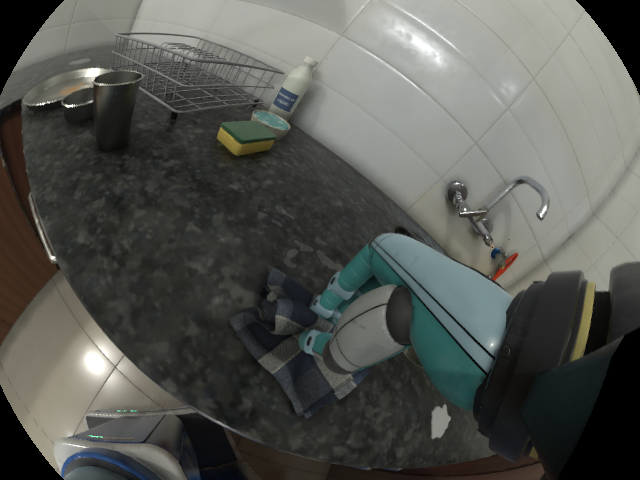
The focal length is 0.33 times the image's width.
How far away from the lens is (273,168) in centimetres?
34.5

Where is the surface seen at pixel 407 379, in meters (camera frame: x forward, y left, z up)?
(0.223, -0.117, -0.186)

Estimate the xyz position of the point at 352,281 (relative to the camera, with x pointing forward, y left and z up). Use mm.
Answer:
(161, -25, -32)

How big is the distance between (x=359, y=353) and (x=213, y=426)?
78.7cm

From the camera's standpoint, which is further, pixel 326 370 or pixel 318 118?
pixel 318 118

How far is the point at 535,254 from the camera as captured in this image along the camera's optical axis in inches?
19.08

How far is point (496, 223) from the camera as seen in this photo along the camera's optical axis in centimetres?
50.1

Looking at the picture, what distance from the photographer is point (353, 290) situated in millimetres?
169

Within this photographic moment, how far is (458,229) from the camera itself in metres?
0.562

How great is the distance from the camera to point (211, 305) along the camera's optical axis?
0.163m

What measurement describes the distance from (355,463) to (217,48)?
3.215 ft

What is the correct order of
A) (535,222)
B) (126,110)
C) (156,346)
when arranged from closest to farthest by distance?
(156,346) → (126,110) → (535,222)

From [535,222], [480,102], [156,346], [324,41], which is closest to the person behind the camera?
[156,346]

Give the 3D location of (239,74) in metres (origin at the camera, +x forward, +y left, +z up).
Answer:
(0.457, 0.237, 0.487)

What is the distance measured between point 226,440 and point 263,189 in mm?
813

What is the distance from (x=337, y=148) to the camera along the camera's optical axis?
552 millimetres

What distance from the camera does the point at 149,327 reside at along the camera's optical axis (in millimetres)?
119

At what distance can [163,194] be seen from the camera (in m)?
0.194

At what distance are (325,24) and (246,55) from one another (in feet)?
0.782

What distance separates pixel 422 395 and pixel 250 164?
43.9 cm

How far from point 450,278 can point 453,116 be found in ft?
1.802

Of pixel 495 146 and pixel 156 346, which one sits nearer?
pixel 156 346

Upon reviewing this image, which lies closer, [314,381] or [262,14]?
[314,381]
